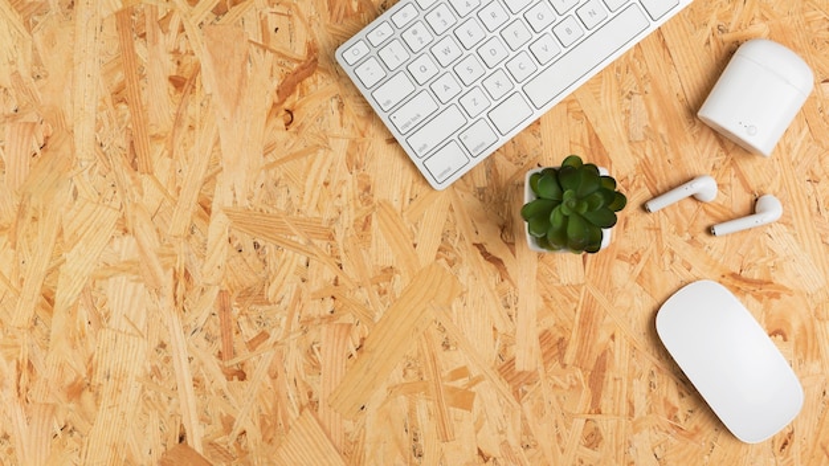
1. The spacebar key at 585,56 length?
~90 millimeters.
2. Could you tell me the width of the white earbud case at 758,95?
~51 millimeters.
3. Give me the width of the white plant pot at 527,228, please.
~58 millimeters.
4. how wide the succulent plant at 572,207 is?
~59 millimeters.
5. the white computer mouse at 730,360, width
~54 millimeters.
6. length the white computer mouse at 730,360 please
~106 millimeters.
